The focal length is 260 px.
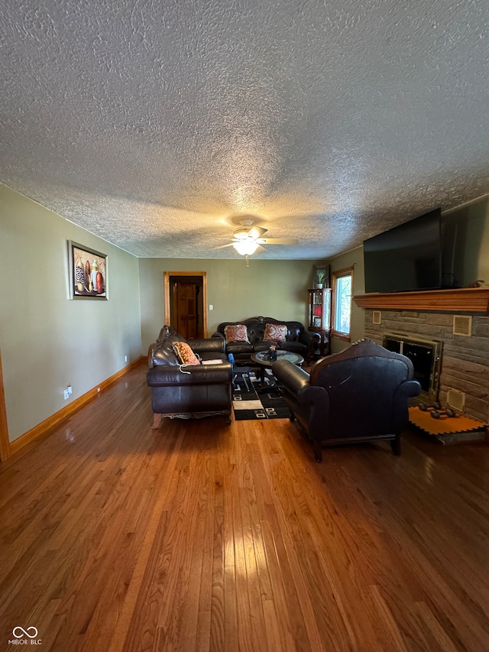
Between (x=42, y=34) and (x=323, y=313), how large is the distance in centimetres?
570

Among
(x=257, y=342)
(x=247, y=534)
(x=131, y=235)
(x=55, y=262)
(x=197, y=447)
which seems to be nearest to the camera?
(x=247, y=534)

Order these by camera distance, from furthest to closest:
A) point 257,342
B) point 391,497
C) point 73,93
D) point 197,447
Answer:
point 257,342
point 197,447
point 391,497
point 73,93

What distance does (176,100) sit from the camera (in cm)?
133

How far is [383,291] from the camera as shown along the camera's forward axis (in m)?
3.79

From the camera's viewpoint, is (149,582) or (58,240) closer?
(149,582)

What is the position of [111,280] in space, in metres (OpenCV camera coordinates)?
(-2.35, -0.81, 4.52)

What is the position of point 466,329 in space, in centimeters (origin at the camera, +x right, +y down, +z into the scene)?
(236, 4, 274)

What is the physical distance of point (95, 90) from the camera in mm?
1258

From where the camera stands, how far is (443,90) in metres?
1.28

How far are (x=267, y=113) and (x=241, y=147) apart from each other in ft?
1.13

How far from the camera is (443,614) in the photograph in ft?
3.70

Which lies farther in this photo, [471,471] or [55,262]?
[55,262]

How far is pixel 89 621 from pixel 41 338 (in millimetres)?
2507

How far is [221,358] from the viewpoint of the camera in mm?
4449

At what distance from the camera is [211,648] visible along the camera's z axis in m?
1.03

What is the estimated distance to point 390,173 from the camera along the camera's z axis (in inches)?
84.0

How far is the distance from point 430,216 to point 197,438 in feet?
11.6

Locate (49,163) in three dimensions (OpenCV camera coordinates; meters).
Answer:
(-1.47, -1.22, 1.93)

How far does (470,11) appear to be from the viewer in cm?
93

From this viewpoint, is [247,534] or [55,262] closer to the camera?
[247,534]

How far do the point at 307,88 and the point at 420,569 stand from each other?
8.18 ft

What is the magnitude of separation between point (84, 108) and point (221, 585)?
2.55 meters
